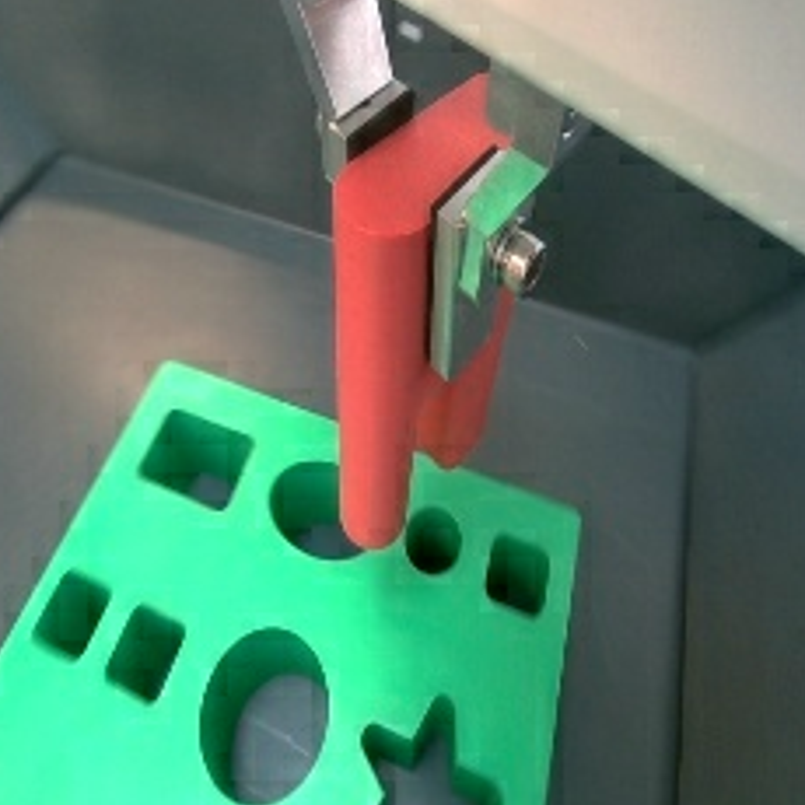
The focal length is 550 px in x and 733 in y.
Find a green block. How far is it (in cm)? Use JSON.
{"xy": [103, 729], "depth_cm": 22.0}
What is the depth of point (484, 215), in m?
0.11
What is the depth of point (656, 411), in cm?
34.5
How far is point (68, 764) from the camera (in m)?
0.21
